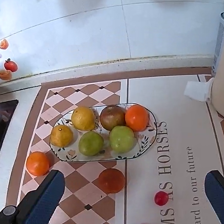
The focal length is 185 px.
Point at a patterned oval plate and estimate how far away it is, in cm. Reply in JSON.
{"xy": [150, 140], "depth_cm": 41.3}
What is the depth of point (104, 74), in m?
0.593
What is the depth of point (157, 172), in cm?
39.1
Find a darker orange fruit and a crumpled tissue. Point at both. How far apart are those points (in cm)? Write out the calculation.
Darker orange fruit: at (110, 180), depth ≈ 34.3 cm
Crumpled tissue: at (196, 91), depth ≈ 49.7 cm
Difference across the image ≈ 29.9 cm
Depth difference = 49.7 − 34.3 = 15.4 cm
Total distance = √(difference across the image² + depth difference²) = √(29.9² + 15.4²) = 33.6 cm
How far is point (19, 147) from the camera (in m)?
0.470
